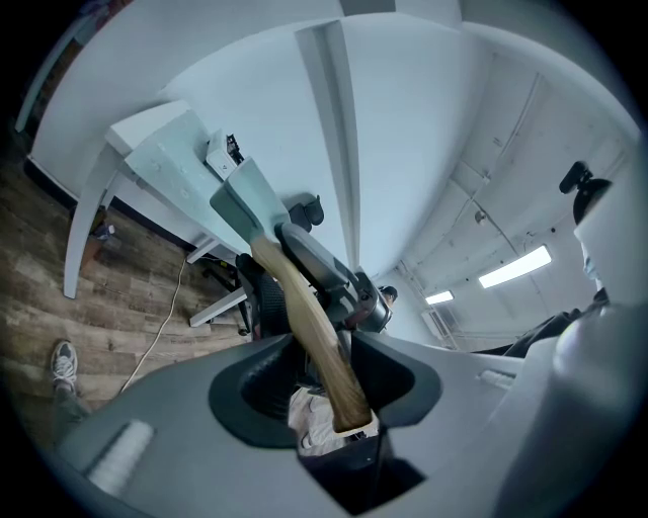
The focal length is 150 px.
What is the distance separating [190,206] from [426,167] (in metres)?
1.89

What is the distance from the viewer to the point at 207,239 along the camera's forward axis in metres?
1.02

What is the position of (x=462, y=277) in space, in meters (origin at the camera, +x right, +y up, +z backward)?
(2.819, -0.392, -2.447)

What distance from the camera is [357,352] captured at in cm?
9.5

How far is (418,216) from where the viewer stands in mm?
2177

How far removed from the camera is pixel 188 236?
0.92 m

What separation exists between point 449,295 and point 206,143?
12.401 ft

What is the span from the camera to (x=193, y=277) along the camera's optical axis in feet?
3.17

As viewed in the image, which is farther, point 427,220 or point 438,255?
point 438,255

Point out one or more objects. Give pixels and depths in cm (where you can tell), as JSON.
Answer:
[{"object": "handle", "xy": [304, 304], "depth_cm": 10.2}, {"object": "pan", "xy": [249, 207]}]

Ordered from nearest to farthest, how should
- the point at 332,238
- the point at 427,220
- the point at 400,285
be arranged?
the point at 332,238
the point at 427,220
the point at 400,285

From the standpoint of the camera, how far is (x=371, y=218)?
1592 mm

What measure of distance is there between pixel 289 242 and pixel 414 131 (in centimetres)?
139.3

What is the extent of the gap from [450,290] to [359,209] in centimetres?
261.8

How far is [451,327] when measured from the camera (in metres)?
3.25

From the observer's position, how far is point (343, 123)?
2.550 ft

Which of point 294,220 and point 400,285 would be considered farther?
point 400,285

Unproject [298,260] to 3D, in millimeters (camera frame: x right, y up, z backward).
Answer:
(-18, -2, -113)
